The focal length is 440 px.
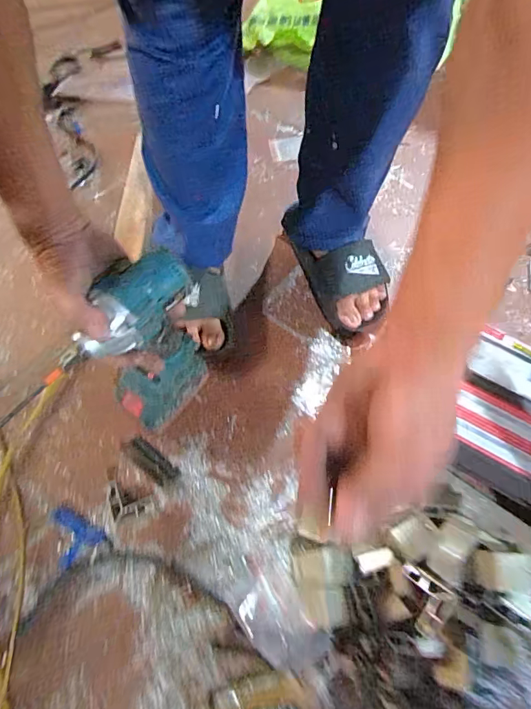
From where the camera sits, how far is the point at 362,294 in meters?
0.678

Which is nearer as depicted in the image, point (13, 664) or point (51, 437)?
point (13, 664)

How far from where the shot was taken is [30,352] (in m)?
0.671

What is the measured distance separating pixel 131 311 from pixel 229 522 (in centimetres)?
29.6

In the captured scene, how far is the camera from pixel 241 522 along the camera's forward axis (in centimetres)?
54.2

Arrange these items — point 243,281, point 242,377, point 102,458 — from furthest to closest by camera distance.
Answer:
point 243,281, point 242,377, point 102,458

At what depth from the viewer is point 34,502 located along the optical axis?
553 mm

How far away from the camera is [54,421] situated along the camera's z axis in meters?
0.606

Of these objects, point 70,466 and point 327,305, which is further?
point 327,305

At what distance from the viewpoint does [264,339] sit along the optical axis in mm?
674

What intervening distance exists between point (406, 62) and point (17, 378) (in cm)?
63.6

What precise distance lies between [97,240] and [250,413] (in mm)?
304

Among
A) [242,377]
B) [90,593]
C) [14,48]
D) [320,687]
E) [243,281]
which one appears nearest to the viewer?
[14,48]

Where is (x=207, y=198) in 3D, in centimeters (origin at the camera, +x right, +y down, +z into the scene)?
(-7.7, -20.7, 58.0)

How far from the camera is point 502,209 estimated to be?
0.224 m

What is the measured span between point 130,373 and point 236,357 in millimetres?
166

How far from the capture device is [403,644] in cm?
43.9

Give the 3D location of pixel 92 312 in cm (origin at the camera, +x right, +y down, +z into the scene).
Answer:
(-15.5, -3.8, 39.0)

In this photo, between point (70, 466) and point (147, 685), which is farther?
point (70, 466)

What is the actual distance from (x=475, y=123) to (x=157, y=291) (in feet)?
0.945

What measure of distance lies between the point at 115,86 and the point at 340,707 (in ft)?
4.084

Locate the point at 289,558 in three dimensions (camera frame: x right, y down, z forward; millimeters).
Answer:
(28, 240, 514)

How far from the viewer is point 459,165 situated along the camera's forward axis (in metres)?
0.235
